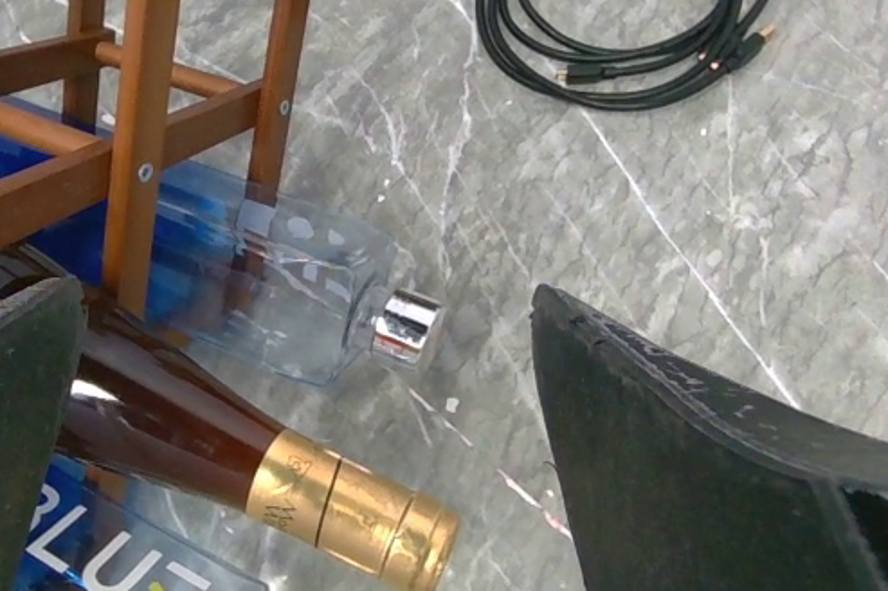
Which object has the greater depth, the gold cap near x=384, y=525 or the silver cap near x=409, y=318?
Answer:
The silver cap.
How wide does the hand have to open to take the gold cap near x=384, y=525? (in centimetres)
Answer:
Roughly 3 centimetres.
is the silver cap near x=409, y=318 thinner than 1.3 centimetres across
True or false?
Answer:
False.
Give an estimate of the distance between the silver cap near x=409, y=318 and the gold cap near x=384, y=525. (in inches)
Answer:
Roughly 4 inches.
